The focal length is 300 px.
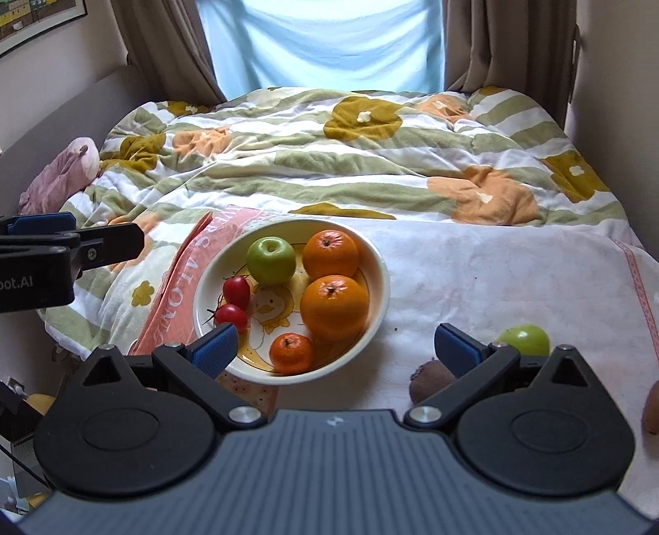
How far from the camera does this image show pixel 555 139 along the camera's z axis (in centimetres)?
77.7

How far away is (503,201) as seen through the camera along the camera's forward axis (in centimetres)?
63.6

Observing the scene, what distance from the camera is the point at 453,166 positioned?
746 mm

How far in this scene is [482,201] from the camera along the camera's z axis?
2.147 ft

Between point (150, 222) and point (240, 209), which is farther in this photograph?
point (150, 222)

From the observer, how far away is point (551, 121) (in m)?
0.801

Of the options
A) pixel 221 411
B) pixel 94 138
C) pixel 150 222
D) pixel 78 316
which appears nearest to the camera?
pixel 221 411

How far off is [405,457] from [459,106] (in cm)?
124.1

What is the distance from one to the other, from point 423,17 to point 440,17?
0.077 metres

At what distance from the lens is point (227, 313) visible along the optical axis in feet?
0.936

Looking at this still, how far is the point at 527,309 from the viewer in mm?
281

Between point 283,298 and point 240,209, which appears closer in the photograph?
point 283,298

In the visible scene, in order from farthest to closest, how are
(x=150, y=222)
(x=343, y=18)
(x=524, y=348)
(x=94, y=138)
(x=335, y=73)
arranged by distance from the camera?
1. (x=335, y=73)
2. (x=343, y=18)
3. (x=94, y=138)
4. (x=150, y=222)
5. (x=524, y=348)

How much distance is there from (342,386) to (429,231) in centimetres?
22.1

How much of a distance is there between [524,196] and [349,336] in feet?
2.046

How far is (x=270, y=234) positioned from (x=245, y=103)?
3.648 ft

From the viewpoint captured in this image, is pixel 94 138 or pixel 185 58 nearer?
pixel 94 138

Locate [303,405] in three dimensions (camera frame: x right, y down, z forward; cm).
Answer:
(-2.6, 13.5, 24.8)

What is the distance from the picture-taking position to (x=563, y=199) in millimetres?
628

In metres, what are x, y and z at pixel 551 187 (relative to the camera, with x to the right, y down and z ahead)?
(0.579, -0.176, 0.650)

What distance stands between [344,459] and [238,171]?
0.890 meters

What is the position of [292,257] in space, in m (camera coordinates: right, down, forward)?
(-0.041, 0.005, 0.315)

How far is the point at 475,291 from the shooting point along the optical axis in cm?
30.6
